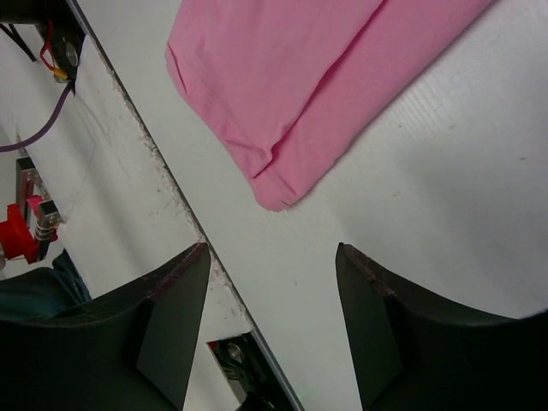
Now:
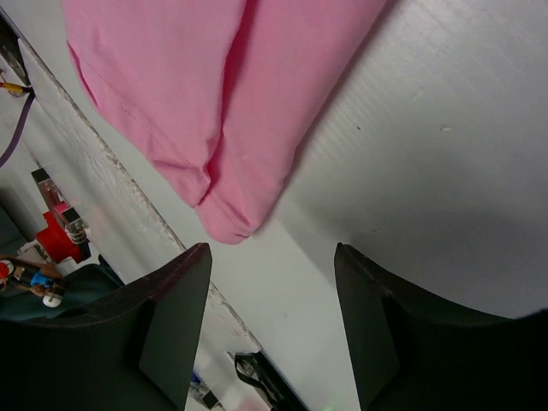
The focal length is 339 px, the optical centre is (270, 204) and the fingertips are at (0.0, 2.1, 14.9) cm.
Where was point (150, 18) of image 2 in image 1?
[262, 39]
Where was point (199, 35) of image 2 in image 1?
[303, 55]
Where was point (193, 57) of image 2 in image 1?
[292, 69]
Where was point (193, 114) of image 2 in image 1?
[274, 108]
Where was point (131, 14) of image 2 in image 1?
[244, 34]
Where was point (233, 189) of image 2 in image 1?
[287, 167]
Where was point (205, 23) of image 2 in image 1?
[313, 48]
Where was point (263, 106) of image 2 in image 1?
[339, 106]
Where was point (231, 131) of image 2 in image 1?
[304, 122]
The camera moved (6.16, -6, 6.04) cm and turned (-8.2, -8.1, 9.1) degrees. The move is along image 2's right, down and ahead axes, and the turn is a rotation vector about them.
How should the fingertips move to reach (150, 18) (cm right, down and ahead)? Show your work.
Same point in image 1: (262, 39)
Lens distortion: small
Without the rotation = (262, 39) rotated by (8.2, 8.1, -9.1) degrees = (279, -26)
Parallax in x = 279 - 150 = 129 px
Pixels from centre = 279 - 270 = 9 px
Depth = (focal length * move right - pixels from centre * move ahead) / parallax = (339 * 6.16 - 9 * 6.04) / 129 = (2088.24 - 54.36) / 129 = 2033.88 / 129 = 15.8 cm
Right of the camera ≈ -5.7 cm
Down from the camera ≈ -8.8 cm
Offset = (right, down, depth) - fingertips = (-5.7, -8.8, 15.8) - (0.0, 2.1, 14.9) = (-5.7, -10.9, 0.9) cm
Would closing now pinch that exact spot? no
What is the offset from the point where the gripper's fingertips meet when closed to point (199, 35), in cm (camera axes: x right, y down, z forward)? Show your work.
Same point in image 1: (303, 55)
Lens distortion: small
Without the rotation = (303, 55) rotated by (8.2, 8.1, -9.1) degrees = (326, -19)
Parallax in x = 326 - 199 = 127 px
Pixels from centre = 326 - 270 = 56 px
Depth = (focal length * move right - pixels from centre * move ahead) / parallax = (339 * 6.16 - 56 * 6.04) / 127 = (2088.24 - 338.24) / 127 = 1750 / 127 = 13.8 cm
Right of the camera = (x - centre x) * depth / focal length = (199 - 270) * 13.8 / 339 = -2.9 cm
Down from the camera = (y - centre y) * depth / focal length = (35 - 204) * 13.8 / 339 = -6.9 cm
Offset = (right, down, depth) - fingertips = (-2.9, -6.9, 13.8) - (0.0, 2.1, 14.9) = (-2.9, -9.0, -1.1) cm
Would closing now pinch that exact spot? no
